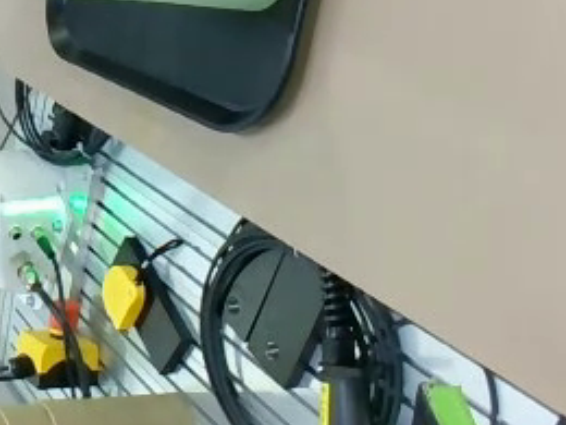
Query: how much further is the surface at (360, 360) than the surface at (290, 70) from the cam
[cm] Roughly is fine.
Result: 13 cm
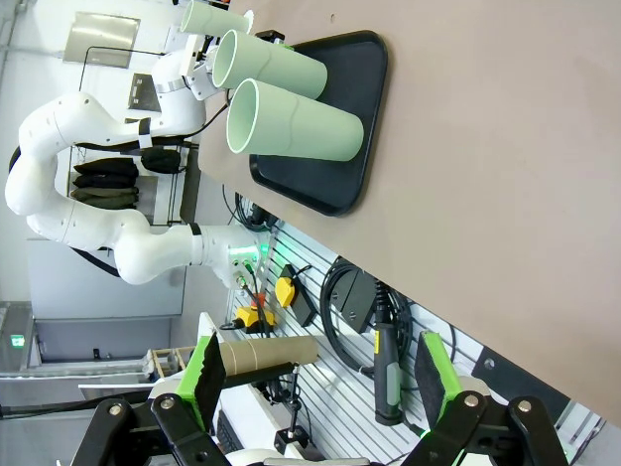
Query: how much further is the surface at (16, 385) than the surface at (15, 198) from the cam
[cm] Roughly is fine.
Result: 187 cm
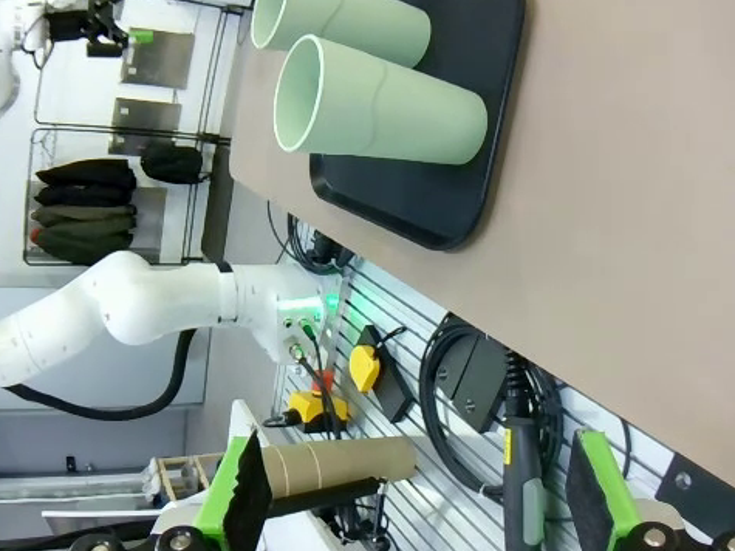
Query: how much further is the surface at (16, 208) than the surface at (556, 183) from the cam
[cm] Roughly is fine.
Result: 332 cm
